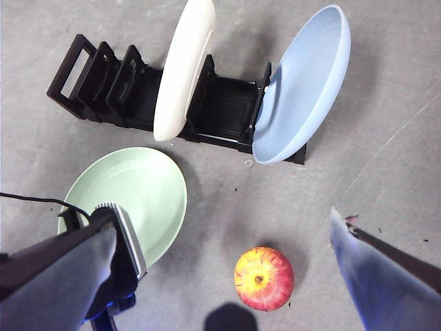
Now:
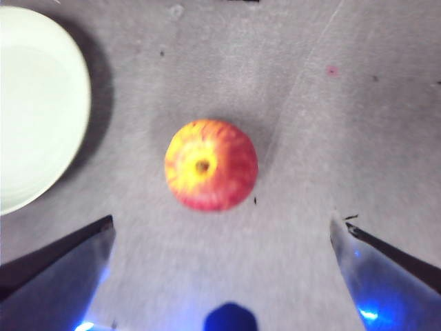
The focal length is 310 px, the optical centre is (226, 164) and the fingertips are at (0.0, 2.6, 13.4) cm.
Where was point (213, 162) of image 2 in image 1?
[266, 279]
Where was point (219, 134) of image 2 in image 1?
[272, 261]
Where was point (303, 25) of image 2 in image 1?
[332, 185]
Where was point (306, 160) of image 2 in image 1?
[328, 280]
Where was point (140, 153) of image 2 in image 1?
[214, 255]
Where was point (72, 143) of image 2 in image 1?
[170, 238]
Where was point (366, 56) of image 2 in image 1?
[374, 213]
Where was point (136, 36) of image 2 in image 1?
[220, 176]
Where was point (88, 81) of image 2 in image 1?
[186, 201]
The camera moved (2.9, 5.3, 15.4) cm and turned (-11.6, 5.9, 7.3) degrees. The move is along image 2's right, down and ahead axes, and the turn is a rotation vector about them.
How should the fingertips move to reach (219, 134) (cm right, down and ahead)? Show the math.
Same point in image 1: (272, 261)
Lens distortion: small
Corrected for the turn = (272, 261) rotated by (11.6, -5.9, -7.3) degrees = (246, 191)
Shift in y = 191 - 134 = 57 px
Pixels from centre = 191 - 164 = 27 px
Depth = (focal length * move down - pixels from centre * move ahead) / shift = (310 * 5.3 - 27 * 15.4) / 57 = (1643 - 415.8) / 57 = 1227.2 / 57 = 21.5 cm
Right of the camera = (x - centre x) * depth / focal length = (219 - 226) * 21.5 / 310 = -0.5 cm
Down from the camera = (y - centre y) * depth / focal length = (134 - 164) * 21.5 / 310 = -2.1 cm
From the fingertips = (right, down, depth) - fingertips = (-0.5, -2.1, 21.5) - (0.0, 2.6, 13.4) = (-0.5, -4.7, 8.1) cm
Would the fingertips close on that exact spot? no
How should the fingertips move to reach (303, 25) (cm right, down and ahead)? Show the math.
Same point in image 1: (332, 185)
Lens distortion: small
Corrected for the turn = (332, 185) rotated by (11.6, -5.9, -7.3) degrees = (296, 111)
Shift in y = 111 - 25 = 86 px
Pixels from centre = 111 - 164 = -53 px
Depth = (focal length * move down - pixels from centre * move ahead) / shift = (310 * 5.3 - (-53) * 15.4) / 86 = (1643 - (-816.2)) / 86 = 2459.2 / 86 = 28.6 cm
Right of the camera = (x - centre x) * depth / focal length = (303 - 226) * 28.6 / 310 = 7.1 cm
Down from the camera = (y - centre y) * depth / focal length = (25 - 164) * 28.6 / 310 = -12.8 cm
From the fingertips = (right, down, depth) - fingertips = (7.1, -12.8, 28.6) - (0.0, 2.6, 13.4) = (7.1, -15.4, 15.2) cm
Would the fingertips close on that exact spot? no
